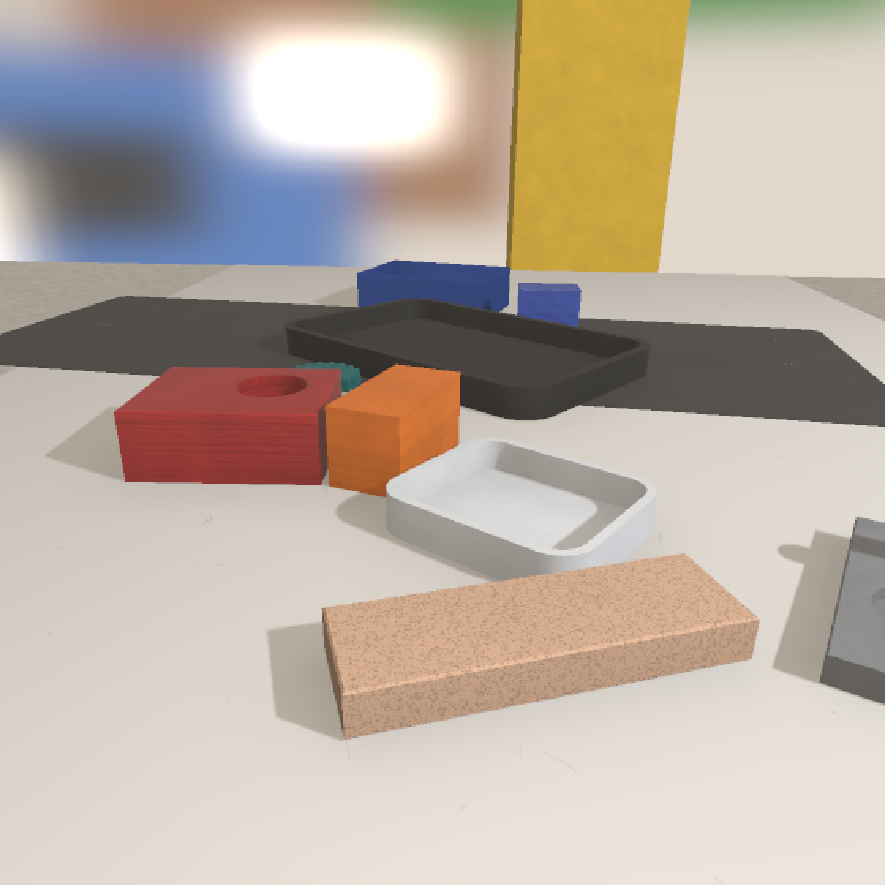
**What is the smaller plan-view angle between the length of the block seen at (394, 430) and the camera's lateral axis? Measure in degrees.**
68°

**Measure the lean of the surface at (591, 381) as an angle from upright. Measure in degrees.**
0°

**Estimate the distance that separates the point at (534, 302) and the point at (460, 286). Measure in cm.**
7.8 cm

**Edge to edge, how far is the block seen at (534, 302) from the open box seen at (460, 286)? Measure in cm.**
3.1 cm

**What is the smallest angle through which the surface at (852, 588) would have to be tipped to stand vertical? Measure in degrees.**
90°

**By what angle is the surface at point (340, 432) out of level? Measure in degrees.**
90°

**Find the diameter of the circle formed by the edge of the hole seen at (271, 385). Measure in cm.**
3.7 cm

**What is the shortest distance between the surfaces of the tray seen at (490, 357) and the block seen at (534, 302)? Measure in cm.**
1.3 cm

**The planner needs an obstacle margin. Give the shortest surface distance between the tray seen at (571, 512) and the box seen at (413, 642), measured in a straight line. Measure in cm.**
0.5 cm

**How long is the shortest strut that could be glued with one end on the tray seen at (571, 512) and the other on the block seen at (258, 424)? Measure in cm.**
4.7 cm

